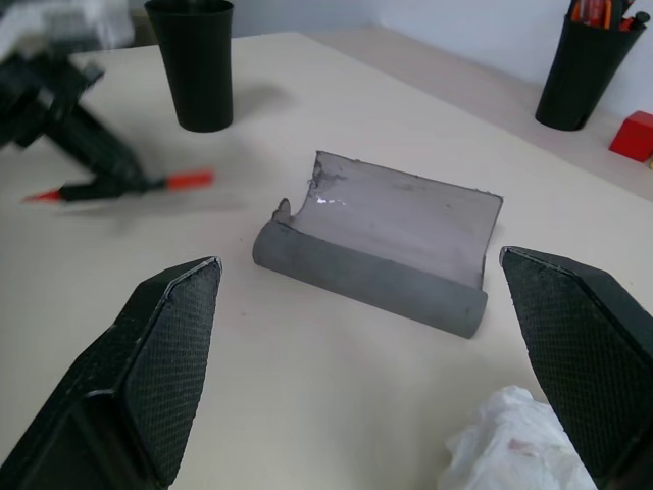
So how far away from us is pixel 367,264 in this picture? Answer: Roughly 26 centimeters.
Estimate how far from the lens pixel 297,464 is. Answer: About 19 centimeters from the camera.
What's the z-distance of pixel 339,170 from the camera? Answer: Estimated at 33 centimeters.
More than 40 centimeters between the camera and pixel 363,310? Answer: no
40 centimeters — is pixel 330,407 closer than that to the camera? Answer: yes
